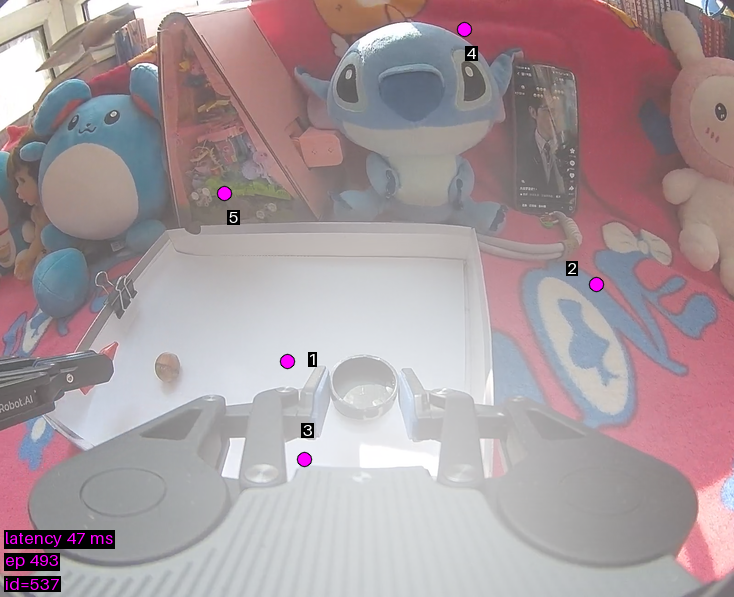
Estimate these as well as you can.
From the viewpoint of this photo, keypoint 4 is 262 mm away.
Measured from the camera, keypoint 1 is 224 mm away.
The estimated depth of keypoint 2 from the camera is 237 mm.
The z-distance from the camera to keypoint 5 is 325 mm.
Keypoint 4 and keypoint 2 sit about 279 mm from each other.
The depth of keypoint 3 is 177 mm.
